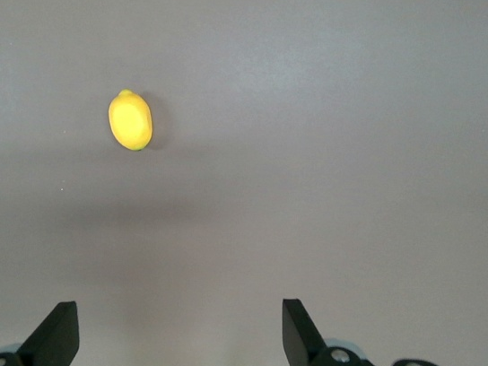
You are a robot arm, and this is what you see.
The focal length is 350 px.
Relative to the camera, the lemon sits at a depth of 502 mm.
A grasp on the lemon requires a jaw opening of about 62 mm.
